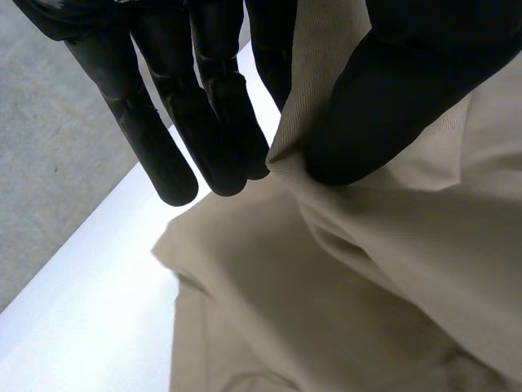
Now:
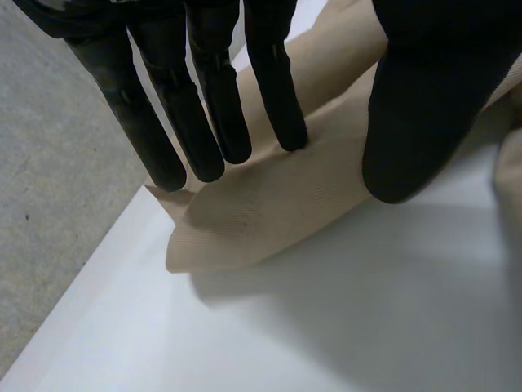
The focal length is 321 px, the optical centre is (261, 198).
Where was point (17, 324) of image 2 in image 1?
[44, 245]
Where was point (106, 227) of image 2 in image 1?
[113, 184]
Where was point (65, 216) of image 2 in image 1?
[84, 172]
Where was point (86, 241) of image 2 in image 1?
[98, 192]
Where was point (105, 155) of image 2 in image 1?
[119, 128]
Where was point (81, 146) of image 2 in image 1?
[101, 119]
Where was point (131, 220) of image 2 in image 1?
[135, 184]
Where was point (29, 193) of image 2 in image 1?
[59, 151]
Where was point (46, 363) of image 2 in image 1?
[70, 275]
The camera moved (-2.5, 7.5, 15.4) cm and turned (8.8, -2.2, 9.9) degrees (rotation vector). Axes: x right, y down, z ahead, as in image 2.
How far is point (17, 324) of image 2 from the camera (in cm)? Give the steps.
In image 1: (44, 245)
Lens distortion: small
With the camera's turn undone = (44, 245) rotated by (-8.8, 2.2, -9.9) degrees = (68, 332)
Parallax in x = 68 − 17 = 51 px
Pixels from centre = 68 − 261 = -193 px
Depth = (focal length × move right − pixels from centre × move ahead) ÷ parallax = (321 × (-2.5) − (-193) × 15.4) ÷ 51 = (-802.5 − (-2972.2)) ÷ 51 = 2169.7 ÷ 51 = 42.5 cm
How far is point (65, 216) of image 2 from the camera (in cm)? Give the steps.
In image 1: (84, 172)
Lens distortion: small
With the camera's turn undone = (84, 172) rotated by (-8.8, 2.2, -9.9) degrees = (101, 251)
Parallax in x = 101 − 65 = 36 px
Pixels from centre = 101 − 261 = -160 px
Depth = (focal length × move right − pixels from centre × move ahead) ÷ parallax = (321 × (-2.5) − (-160) × 15.4) ÷ 36 = (-802.5 − (-2464)) ÷ 36 = 1661.5 ÷ 36 = 46.2 cm
